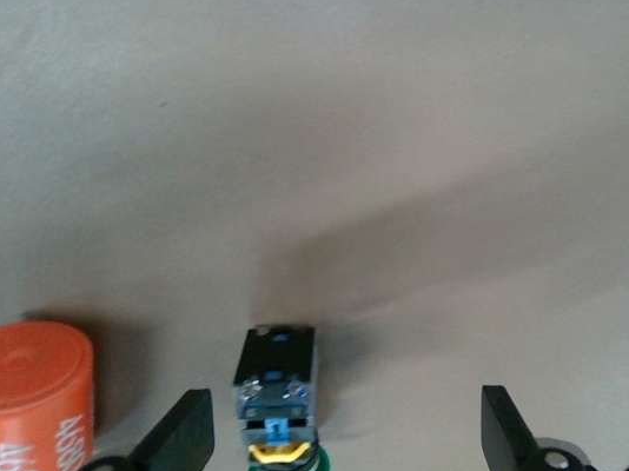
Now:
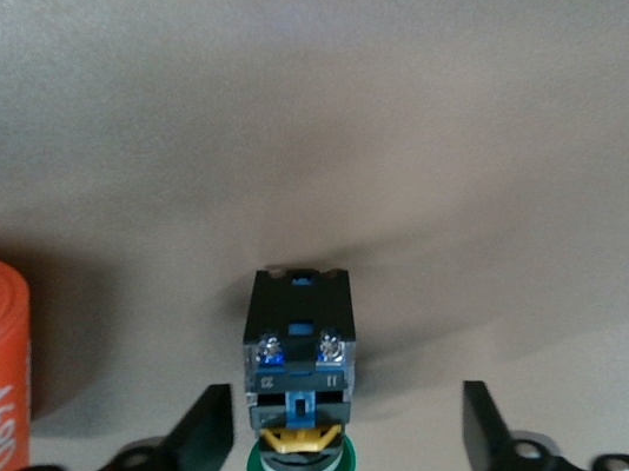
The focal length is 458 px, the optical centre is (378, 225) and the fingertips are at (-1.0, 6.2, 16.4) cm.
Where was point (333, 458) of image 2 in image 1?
[310, 466]
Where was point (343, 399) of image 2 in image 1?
[307, 424]
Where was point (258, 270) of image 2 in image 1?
[249, 328]
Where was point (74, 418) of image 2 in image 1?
[123, 435]
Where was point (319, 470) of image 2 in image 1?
out of view
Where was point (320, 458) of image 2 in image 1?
[298, 467]
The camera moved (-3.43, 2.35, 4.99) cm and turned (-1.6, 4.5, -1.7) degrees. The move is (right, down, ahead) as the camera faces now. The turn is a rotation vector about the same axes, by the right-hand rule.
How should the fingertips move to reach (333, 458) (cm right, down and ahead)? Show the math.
In image 1: (310, 466)
Lens distortion: small
Without the rotation = (310, 466) rotated by (1.6, -4.5, 1.7) degrees = (267, 451)
Disparity in x = 267 - 333 = -66 px
Pixels from centre = 267 - 378 = -111 px
Depth = (focal length * move right - pixels from centre * move ahead) / disparity = (458 * (-3.43) - (-111) * 4.99) / (-66) = (-1570.94 - (-553.89)) / (-66) = -1017.05 / (-66) = 15.4 cm
Right of the camera = (x - centre x) * depth / focal length = (333 - 378) * 15.4 / 458 = -1.5 cm
Down from the camera = (y - centre y) * depth / focal length = (458 - 225) * 15.4 / 458 = 7.8 cm
Offset = (right, down, depth) - fingertips = (-1.5, 7.8, 15.4) - (-1.0, 6.2, 16.4) = (-0.5, 1.6, -1.0) cm
If I closed now, would that point be between the fingertips? maybe
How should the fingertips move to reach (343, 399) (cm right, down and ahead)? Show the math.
In image 1: (307, 424)
Lens distortion: small
Without the rotation = (307, 424) rotated by (1.6, -4.5, 1.7) degrees = (265, 409)
Disparity in x = 265 - 343 = -78 px
Pixels from centre = 265 - 378 = -113 px
Depth = (focal length * move right - pixels from centre * move ahead) / disparity = (458 * (-3.43) - (-113) * 4.99) / (-78) = (-1570.94 - (-563.87)) / (-78) = -1007.07 / (-78) = 12.9 cm
Right of the camera = (x - centre x) * depth / focal length = (343 - 378) * 12.9 / 458 = -1.0 cm
Down from the camera = (y - centre y) * depth / focal length = (399 - 225) * 12.9 / 458 = 4.9 cm
Offset = (right, down, depth) - fingertips = (-1.0, 4.9, 12.9) - (-1.0, 6.2, 16.4) = (0.0, -1.3, -3.5) cm
If I closed now, would that point be between the fingertips? maybe
